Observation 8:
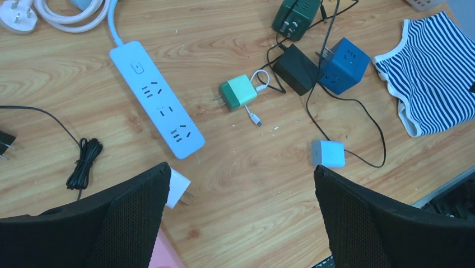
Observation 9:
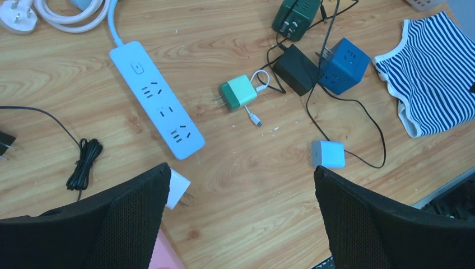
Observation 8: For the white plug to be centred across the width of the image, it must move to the right.
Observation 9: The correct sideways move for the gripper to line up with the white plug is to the left.
